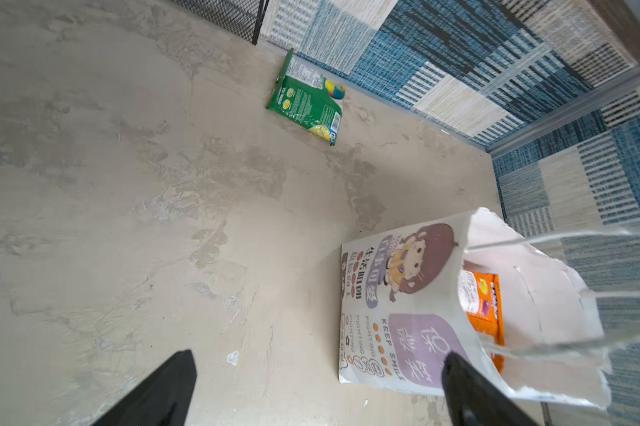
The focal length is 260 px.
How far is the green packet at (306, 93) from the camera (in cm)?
48.1
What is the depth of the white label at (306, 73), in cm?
48.6
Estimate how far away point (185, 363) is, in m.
0.093
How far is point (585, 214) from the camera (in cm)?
62.9
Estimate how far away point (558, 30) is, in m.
0.519
